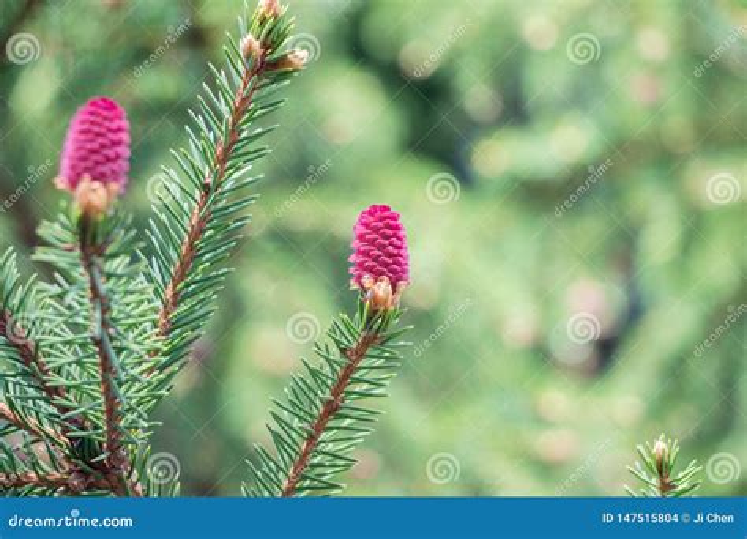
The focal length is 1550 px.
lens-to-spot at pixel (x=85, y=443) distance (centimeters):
40.2
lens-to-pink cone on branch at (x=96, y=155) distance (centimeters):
34.5
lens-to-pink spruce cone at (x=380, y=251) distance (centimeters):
38.7
